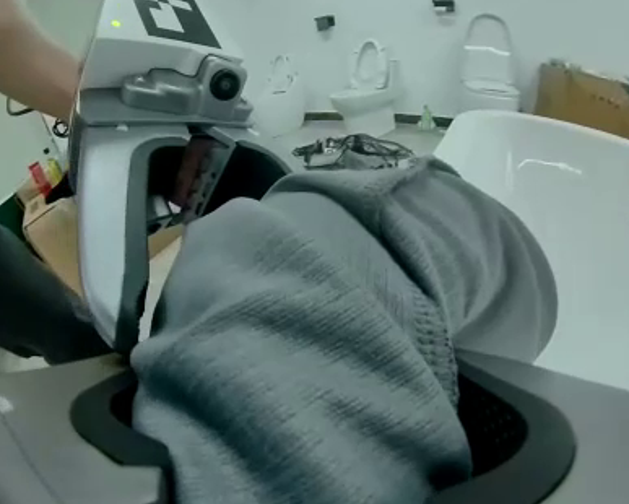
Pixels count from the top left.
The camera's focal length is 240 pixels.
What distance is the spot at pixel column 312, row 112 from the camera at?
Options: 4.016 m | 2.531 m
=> 2.531 m
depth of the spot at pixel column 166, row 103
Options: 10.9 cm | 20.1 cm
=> 10.9 cm
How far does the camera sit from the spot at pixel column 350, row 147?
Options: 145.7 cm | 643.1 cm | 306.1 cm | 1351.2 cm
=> 145.7 cm
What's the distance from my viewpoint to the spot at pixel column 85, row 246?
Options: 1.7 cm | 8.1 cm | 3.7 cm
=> 8.1 cm
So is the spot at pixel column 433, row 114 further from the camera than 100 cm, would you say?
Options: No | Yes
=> Yes
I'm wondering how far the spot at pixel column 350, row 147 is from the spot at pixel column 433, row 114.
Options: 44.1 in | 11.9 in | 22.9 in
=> 44.1 in
